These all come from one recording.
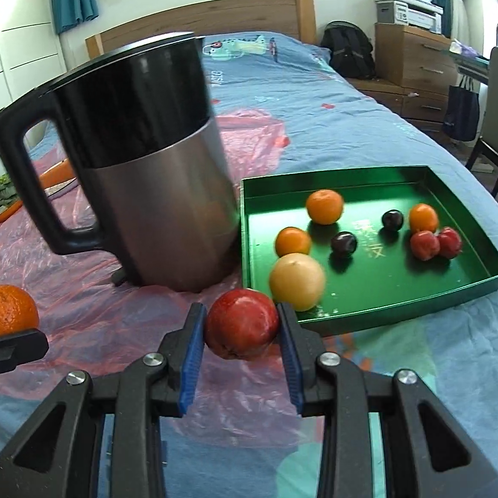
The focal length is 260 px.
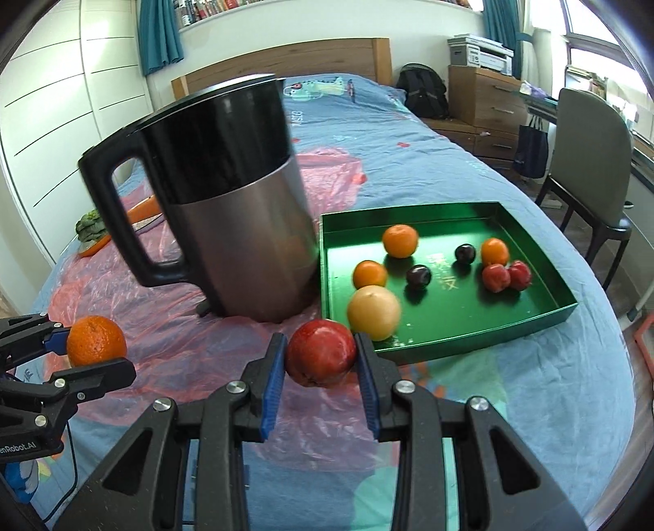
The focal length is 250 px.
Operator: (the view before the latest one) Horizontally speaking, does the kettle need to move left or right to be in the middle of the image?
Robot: right
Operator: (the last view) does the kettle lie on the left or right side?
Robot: left
